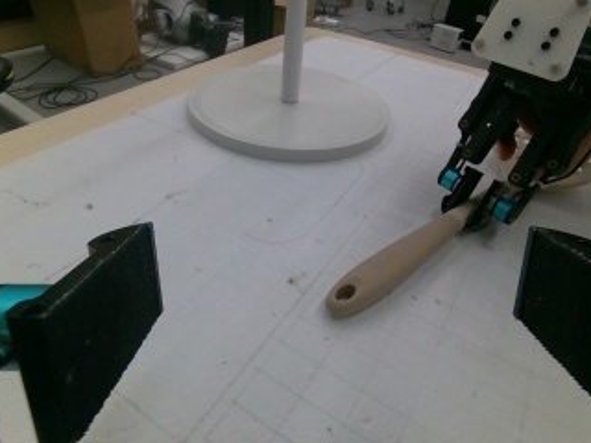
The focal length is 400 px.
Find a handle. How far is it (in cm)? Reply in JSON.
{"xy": [370, 281], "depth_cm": 22.9}
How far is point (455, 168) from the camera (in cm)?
30.1
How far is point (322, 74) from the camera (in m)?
0.488
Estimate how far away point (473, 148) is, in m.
0.286
